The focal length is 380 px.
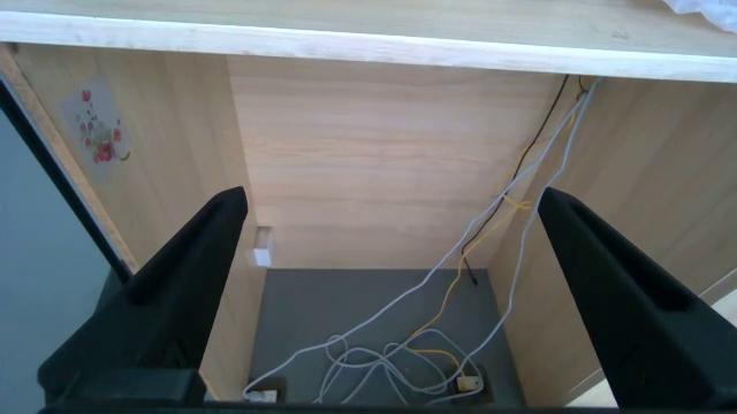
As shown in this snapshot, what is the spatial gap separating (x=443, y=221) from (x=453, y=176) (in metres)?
0.17

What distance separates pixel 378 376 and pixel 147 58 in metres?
0.92

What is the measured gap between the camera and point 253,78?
0.77 m

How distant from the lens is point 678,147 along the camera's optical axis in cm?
61.9

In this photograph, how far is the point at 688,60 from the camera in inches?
9.39

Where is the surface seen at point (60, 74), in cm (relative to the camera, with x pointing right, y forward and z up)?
(-22.5, 28.1, 10.5)

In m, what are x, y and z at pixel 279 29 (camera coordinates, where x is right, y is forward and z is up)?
(-0.051, 0.216, 0.106)

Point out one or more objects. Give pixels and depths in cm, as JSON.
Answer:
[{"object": "counter", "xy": [346, 40], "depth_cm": 22.0}, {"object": "dark mat", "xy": [346, 301], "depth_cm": 117.7}]

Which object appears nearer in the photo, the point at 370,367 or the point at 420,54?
the point at 420,54

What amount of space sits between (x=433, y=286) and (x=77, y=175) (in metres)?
1.04

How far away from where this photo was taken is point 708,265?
0.57 m

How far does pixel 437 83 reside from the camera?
0.80m

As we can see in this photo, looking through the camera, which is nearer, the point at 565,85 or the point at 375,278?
the point at 565,85

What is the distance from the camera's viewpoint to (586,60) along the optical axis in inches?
9.19

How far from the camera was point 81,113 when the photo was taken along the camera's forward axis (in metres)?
0.30

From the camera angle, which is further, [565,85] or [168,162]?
[565,85]

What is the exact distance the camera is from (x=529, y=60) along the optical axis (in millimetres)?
230

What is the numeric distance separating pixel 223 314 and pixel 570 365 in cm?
75.9
